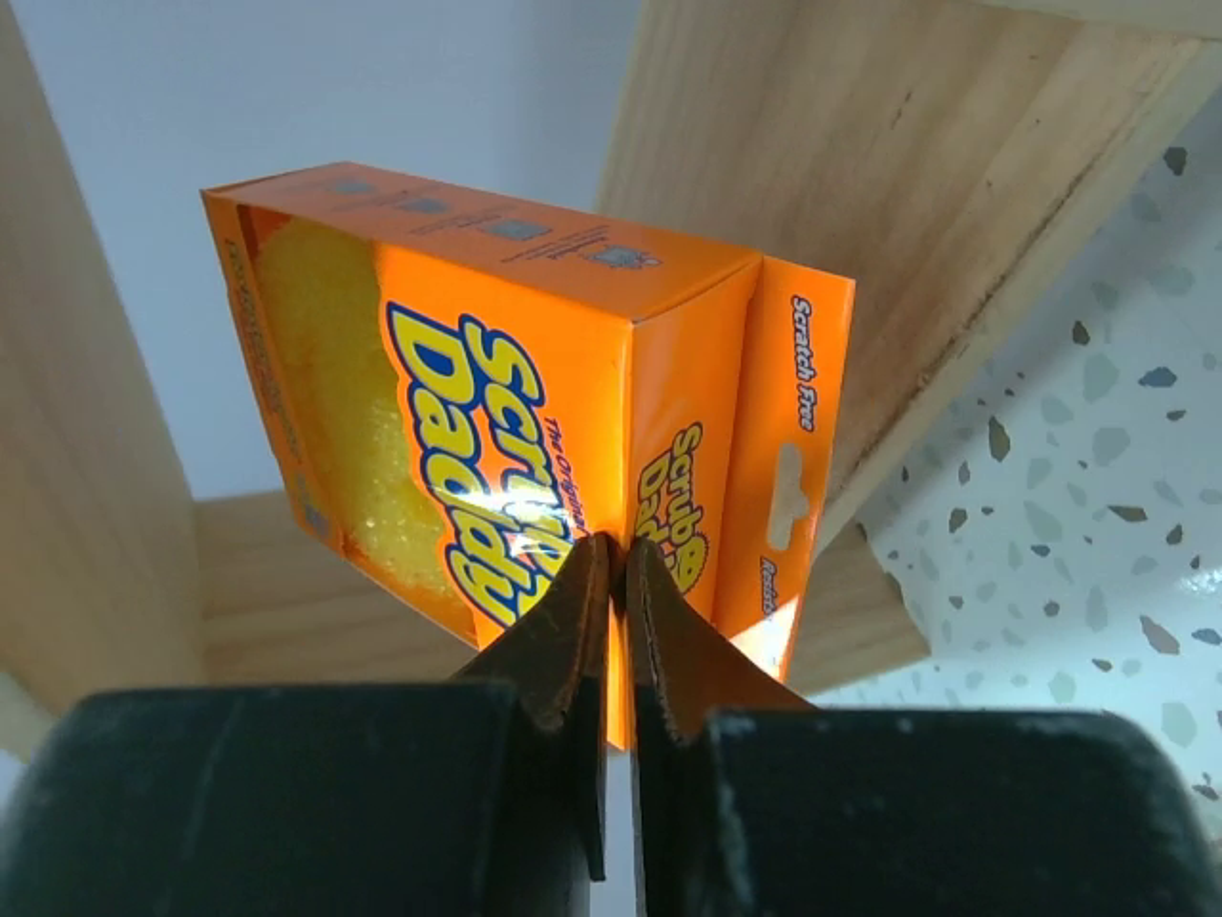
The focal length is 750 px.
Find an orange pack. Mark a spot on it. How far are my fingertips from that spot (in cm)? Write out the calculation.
Where the fingertips would meet: pixel (619, 560), depth ≈ 14.9 cm
Orange pack: pixel (493, 377), depth ≈ 14.1 cm
Forward = object depth - fingertip depth = 14.1 - 14.9 = -0.8 cm
Right of the fingertips ≈ -2.4 cm
Down from the fingertips ≈ -3.5 cm
Straight-line distance = √(forward² + right² + down²) = √((-0.8)² + (-2.4)² + (-3.5)²) = 4.3 cm
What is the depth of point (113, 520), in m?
0.24
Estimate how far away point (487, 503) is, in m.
0.16
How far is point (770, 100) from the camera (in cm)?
21.8
